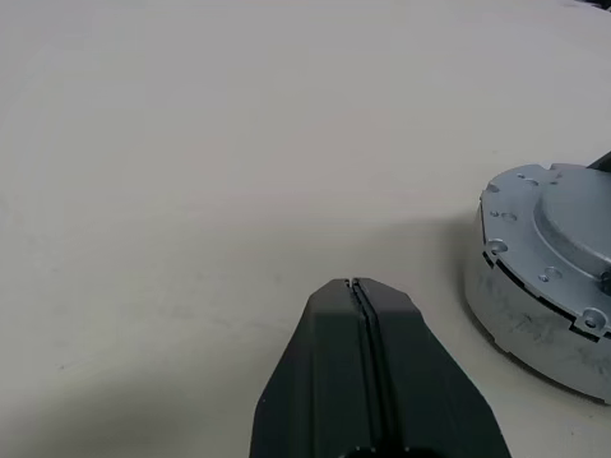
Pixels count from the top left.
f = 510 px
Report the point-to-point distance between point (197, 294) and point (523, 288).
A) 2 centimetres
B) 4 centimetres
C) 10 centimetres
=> C
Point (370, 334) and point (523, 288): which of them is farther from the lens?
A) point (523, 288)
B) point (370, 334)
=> A
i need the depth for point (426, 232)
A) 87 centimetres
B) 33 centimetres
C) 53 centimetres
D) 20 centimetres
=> D
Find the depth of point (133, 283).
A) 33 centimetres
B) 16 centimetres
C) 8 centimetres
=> B
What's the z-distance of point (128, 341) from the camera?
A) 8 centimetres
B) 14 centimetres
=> B
